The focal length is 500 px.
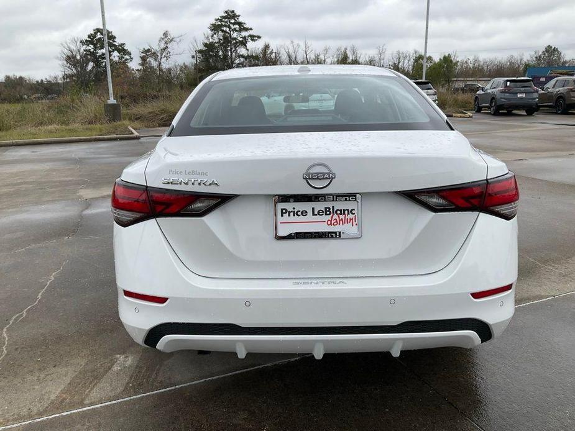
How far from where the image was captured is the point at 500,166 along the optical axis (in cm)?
218

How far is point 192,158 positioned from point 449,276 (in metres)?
1.18

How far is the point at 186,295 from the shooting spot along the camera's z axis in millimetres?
2078

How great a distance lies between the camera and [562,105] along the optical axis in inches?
993

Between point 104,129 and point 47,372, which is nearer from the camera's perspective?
point 47,372

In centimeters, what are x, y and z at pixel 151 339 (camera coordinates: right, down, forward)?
(-60, 55, 221)

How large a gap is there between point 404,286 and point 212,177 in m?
0.90

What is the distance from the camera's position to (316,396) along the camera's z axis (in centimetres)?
255

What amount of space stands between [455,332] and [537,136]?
15054mm

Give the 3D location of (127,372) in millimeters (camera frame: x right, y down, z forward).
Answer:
(-900, 881, 2797)

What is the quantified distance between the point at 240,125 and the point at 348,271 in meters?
0.97

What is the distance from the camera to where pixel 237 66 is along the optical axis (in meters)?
47.5

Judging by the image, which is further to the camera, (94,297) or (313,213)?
(94,297)

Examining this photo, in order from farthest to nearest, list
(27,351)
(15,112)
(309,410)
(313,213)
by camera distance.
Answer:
(15,112)
(27,351)
(309,410)
(313,213)

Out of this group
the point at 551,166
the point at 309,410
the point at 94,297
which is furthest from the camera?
the point at 551,166

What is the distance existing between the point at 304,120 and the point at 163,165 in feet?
2.96

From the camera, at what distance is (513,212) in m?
2.20

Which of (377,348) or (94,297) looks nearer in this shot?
(377,348)

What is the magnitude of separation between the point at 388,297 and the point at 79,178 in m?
8.67

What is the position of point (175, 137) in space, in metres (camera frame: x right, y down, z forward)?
(-0.56, -0.39, 2.48)

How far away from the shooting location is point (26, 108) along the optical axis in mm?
22938

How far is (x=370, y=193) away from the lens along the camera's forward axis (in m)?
2.02

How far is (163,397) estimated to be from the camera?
2557 millimetres
